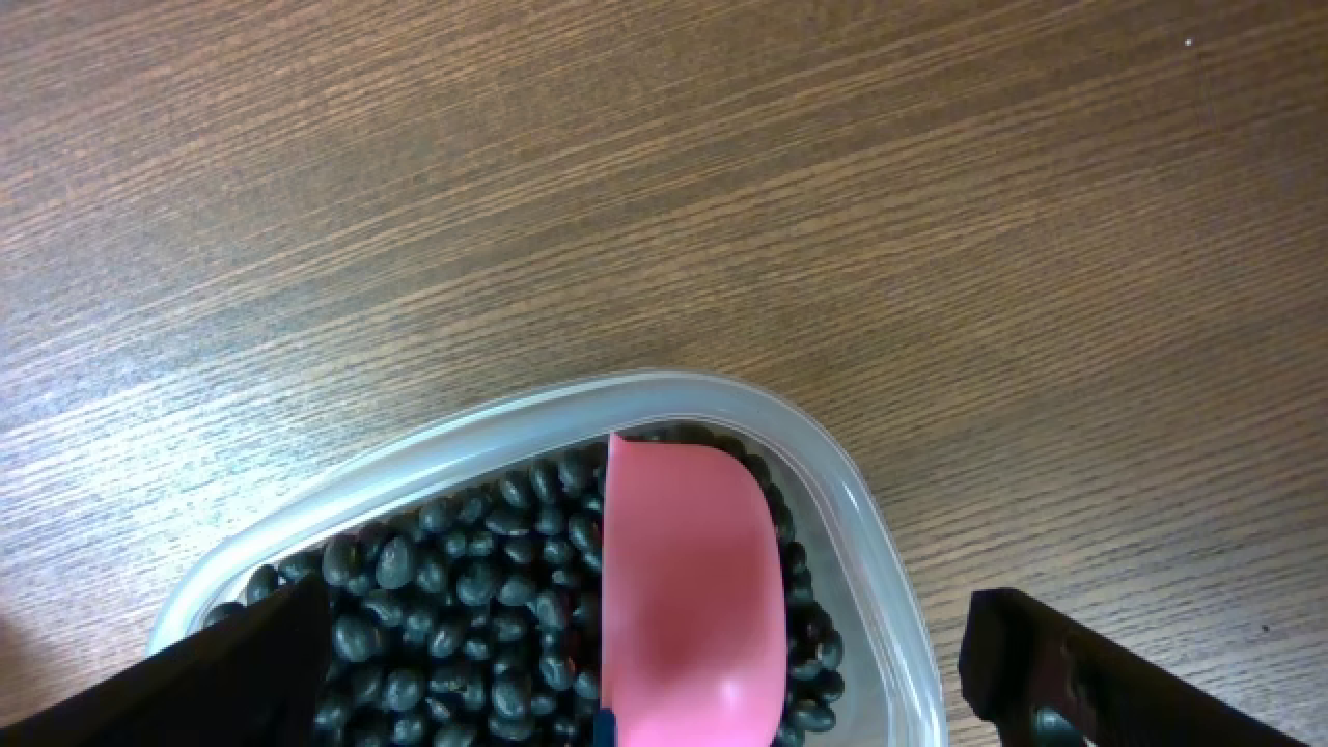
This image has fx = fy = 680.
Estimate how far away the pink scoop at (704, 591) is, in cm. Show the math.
Actual span ≈ 3.6 cm
Endpoints: (602, 591), (781, 591)
Apparent span = 781 - 602 = 179 px
Depth = focal length * actual span / apparent span = 680 * 3.6 / 179 = 13.7 cm
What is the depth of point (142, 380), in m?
0.219
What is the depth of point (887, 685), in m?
0.133
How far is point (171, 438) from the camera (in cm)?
21.8
